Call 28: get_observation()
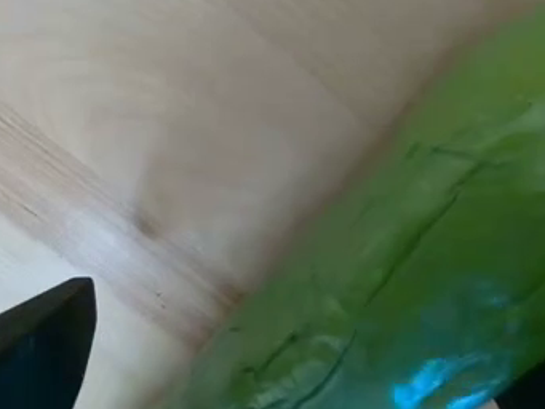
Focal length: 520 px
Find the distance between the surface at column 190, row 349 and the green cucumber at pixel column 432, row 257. approx. 6.8 centimeters
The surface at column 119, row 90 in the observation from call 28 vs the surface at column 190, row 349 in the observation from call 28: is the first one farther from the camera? no
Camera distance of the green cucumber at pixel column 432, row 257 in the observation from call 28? approx. 7.2 centimeters
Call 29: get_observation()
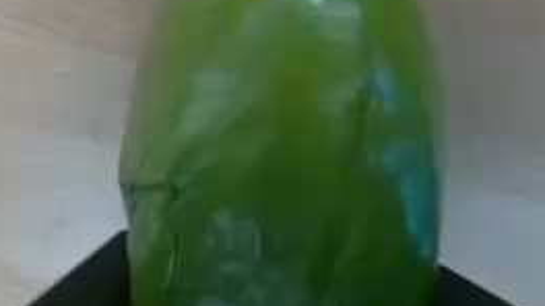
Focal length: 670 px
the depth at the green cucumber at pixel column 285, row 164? approx. 6.9 centimeters
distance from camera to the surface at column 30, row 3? approx. 8.1 centimeters
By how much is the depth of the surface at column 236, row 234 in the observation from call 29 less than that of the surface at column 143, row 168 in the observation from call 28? 2.6 centimeters
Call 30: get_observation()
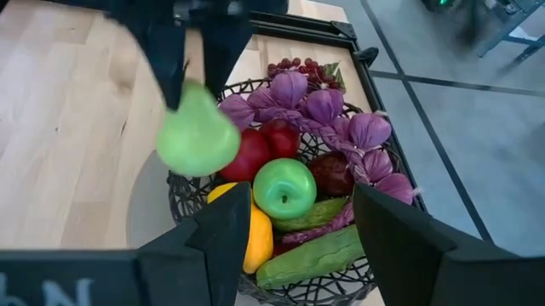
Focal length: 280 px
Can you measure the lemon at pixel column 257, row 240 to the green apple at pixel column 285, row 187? approx. 7.1 centimeters
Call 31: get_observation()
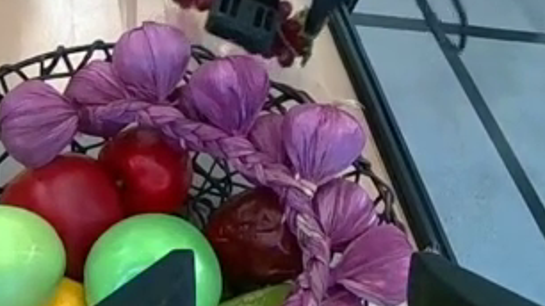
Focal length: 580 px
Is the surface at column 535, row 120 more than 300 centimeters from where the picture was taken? no
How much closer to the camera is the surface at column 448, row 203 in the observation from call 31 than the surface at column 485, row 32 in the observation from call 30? 128.7 centimeters
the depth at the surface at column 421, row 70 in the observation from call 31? approx. 217.8 centimeters
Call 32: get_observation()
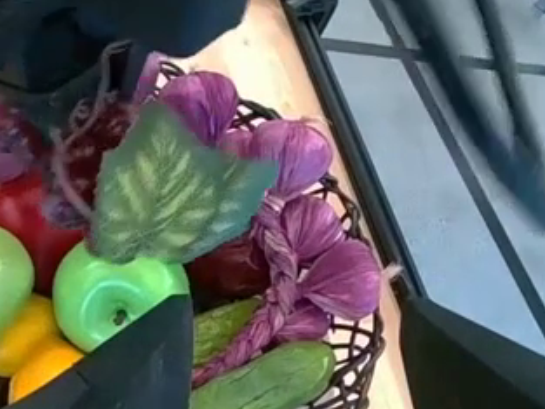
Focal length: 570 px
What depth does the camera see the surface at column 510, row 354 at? approx. 8.2 centimeters
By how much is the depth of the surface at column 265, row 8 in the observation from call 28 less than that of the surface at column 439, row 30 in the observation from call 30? 278.9 centimeters
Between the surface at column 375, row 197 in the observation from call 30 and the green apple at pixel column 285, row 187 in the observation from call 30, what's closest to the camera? the surface at column 375, row 197 in the observation from call 30
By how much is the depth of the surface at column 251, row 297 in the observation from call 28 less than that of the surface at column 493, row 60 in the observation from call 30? 266.2 centimeters
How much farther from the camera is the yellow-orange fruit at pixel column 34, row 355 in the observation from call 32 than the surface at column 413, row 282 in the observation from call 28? 23.8 centimeters
